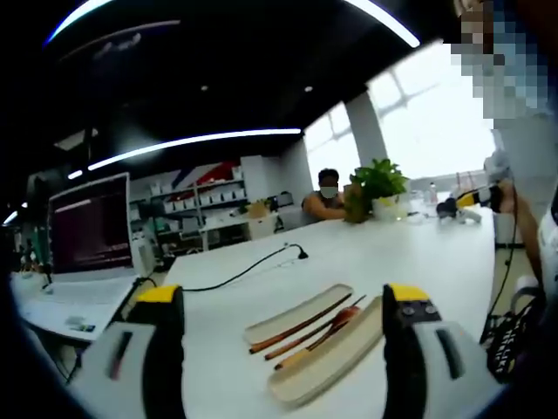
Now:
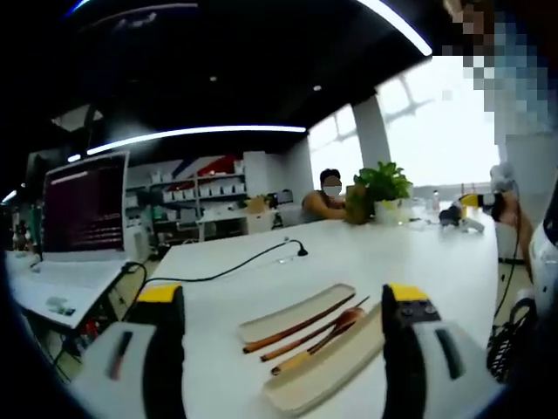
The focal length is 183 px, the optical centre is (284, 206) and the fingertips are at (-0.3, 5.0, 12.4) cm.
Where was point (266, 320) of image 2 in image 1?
[269, 323]
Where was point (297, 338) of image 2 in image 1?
[298, 337]
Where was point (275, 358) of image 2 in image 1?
[278, 356]
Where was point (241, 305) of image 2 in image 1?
[246, 309]
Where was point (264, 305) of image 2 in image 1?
[267, 309]
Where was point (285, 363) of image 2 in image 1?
[286, 360]
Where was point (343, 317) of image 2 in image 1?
[339, 316]
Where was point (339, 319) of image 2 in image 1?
[336, 319]
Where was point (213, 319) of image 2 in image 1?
[220, 324]
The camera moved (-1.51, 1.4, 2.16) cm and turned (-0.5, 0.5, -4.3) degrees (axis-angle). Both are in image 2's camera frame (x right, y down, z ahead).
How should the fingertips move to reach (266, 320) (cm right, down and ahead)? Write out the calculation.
Match in image 1: (269, 323)
Lens distortion: too large to triangulate
Depth ≈ 27.0 cm
Right of the camera ≈ -3.1 cm
Down from the camera ≈ 19.6 cm
Offset = (right, down, depth) − fingertips = (-3.1, 19.6, 27.0) − (-0.3, 5.0, 12.4) = (-2.8, 14.6, 14.6) cm
If I closed now, would that point be between the fingertips? no
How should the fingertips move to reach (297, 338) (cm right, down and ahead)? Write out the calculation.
Match in image 1: (298, 337)
Lens distortion: too large to triangulate
Depth ≈ 21.9 cm
Right of the camera ≈ 2.0 cm
Down from the camera ≈ 19.3 cm
Offset = (right, down, depth) − fingertips = (2.0, 19.3, 21.9) − (-0.3, 5.0, 12.4) = (2.3, 14.3, 9.5) cm
If I closed now, would that point be between the fingertips? no
